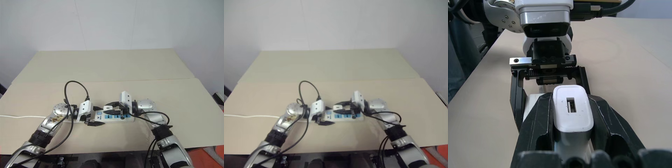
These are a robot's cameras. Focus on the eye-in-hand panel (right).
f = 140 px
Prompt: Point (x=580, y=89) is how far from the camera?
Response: Close to 9.1 cm.

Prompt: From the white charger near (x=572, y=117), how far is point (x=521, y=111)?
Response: 6.2 cm

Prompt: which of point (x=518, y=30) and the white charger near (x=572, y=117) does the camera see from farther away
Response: Point (x=518, y=30), by depth.

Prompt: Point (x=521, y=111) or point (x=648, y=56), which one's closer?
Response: Point (x=521, y=111) is the nearer one.

